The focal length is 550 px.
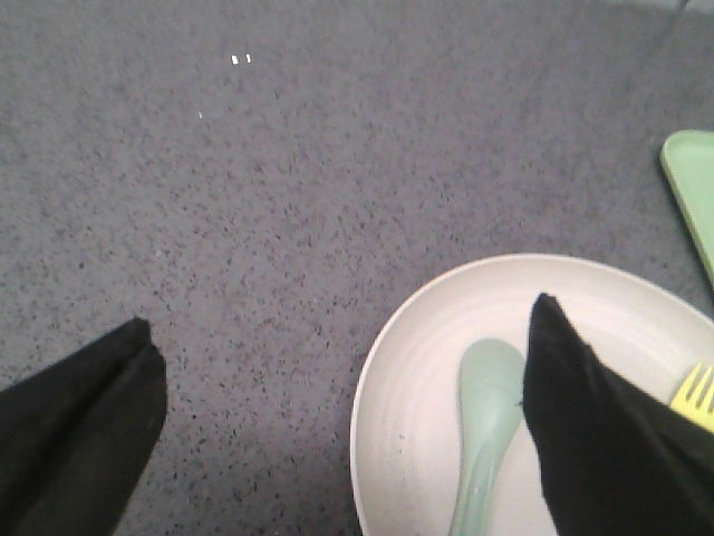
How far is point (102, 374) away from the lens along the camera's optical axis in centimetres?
8.2

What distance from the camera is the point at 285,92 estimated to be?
43.9 cm

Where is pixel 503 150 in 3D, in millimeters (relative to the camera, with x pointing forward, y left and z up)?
(419, -111, 71)

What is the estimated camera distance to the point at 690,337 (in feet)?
1.002

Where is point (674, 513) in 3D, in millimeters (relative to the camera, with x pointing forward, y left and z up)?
(66, -38, -33)

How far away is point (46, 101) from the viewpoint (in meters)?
0.409

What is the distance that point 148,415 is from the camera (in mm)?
97

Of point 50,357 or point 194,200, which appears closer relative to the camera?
point 50,357

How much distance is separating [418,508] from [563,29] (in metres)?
0.466

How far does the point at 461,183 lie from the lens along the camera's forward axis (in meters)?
0.392

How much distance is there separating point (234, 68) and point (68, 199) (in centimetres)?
17.4

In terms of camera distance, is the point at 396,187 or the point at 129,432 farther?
the point at 396,187

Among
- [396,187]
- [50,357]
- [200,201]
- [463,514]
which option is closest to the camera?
[463,514]

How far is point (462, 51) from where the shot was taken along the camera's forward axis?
1.636 ft

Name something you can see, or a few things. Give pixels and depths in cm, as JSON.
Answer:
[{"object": "pale green spoon", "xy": [488, 429], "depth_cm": 27.2}, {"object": "plate", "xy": [412, 370], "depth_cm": 29.3}, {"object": "bare grey table", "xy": [279, 189], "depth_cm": 37.5}, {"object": "yellow fork", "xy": [697, 393], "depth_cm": 29.4}]

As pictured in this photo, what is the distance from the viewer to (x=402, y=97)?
0.448 meters

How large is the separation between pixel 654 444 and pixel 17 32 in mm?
542

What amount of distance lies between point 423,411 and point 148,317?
6.28 inches
